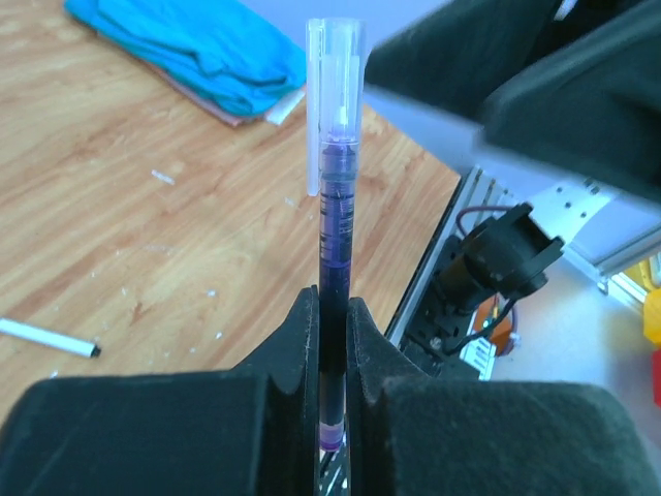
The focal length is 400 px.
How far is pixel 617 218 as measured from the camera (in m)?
0.655

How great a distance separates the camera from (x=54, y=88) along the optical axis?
0.431m

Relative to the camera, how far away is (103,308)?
33.6 cm

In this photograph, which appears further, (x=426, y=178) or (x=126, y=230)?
(x=426, y=178)

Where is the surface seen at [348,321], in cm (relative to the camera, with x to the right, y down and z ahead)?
(0.3, 2.0, 11.4)

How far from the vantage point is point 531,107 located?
8.5 centimetres

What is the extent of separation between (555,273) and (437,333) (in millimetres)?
315

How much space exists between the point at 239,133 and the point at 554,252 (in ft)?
1.286

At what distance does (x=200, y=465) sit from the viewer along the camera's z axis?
1.20 inches

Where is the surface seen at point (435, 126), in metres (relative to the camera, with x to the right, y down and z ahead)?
(0.175, -0.223, 0.717)

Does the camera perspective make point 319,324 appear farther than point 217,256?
No

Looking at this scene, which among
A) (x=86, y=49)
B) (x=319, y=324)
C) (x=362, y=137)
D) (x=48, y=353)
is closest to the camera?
(x=319, y=324)

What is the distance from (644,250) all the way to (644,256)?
0.013m

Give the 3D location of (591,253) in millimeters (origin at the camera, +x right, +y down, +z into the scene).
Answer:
(450, 3, 706)

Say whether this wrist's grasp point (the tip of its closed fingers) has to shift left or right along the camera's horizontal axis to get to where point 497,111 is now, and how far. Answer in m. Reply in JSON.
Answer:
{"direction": "right", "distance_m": 0.035}

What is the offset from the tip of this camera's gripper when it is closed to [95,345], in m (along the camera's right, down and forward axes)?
(-0.187, 0.055, 0.162)

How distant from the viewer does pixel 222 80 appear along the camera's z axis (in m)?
0.513

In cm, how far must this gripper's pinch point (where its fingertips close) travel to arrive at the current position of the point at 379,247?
37.2

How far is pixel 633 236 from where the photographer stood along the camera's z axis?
66.0 centimetres

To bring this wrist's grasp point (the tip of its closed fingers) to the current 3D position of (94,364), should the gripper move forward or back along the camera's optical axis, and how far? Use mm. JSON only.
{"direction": "forward", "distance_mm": 161}

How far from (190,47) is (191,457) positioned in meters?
0.569

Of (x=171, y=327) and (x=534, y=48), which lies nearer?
(x=534, y=48)

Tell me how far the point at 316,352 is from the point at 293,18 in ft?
2.490

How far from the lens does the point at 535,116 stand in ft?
0.284

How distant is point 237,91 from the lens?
1.646 feet

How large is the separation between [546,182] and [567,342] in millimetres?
283

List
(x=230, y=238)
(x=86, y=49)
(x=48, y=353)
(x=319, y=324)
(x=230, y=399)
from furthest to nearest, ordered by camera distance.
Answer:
(x=86, y=49), (x=230, y=238), (x=48, y=353), (x=319, y=324), (x=230, y=399)
